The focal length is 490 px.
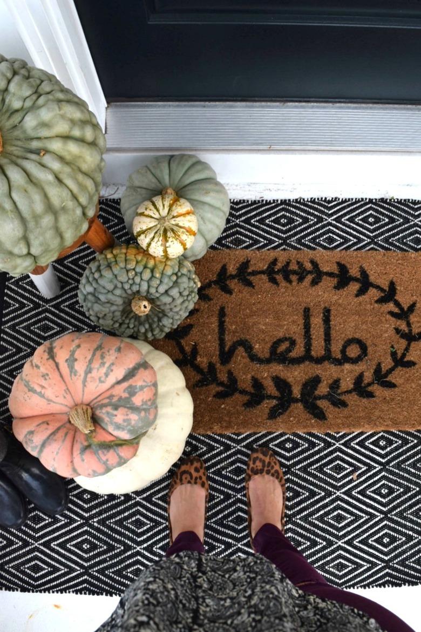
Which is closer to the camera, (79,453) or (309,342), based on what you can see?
(79,453)

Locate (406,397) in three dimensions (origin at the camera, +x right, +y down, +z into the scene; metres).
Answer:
(0.60, 0.25, 1.52)

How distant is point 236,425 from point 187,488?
0.23 metres

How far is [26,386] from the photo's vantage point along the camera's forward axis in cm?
114

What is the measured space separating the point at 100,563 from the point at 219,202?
1095 mm

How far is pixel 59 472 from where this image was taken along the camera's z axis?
1.17 metres

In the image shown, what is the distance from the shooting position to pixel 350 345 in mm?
1545

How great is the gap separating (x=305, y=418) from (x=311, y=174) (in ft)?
2.46

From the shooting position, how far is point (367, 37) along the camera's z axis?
1216 millimetres

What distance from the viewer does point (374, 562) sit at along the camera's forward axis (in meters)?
1.46

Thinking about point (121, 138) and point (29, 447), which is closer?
point (29, 447)

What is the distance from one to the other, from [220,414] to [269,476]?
0.76ft

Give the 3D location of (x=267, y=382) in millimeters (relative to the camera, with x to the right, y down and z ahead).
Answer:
(177, 205, 1522)

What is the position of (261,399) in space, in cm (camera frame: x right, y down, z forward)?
(16, 26, 151)

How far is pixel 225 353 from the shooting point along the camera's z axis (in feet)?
5.04

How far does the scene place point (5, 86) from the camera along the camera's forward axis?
0.85 m

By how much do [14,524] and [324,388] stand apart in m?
0.99

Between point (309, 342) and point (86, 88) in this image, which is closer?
point (86, 88)

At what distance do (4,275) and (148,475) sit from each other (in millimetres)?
674

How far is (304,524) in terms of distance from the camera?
1.47 m

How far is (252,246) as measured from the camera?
5.24 ft
